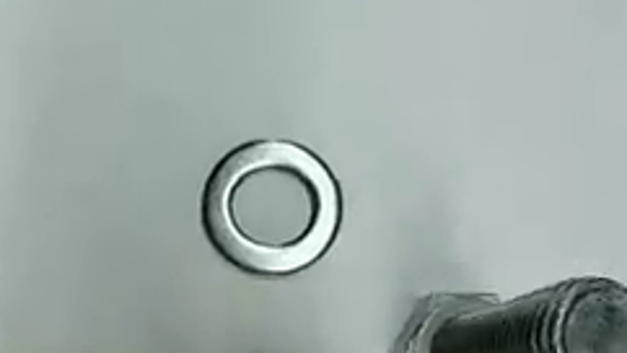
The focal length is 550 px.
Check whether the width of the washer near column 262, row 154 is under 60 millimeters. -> Yes.
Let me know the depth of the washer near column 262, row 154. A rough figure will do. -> 0.15 meters.
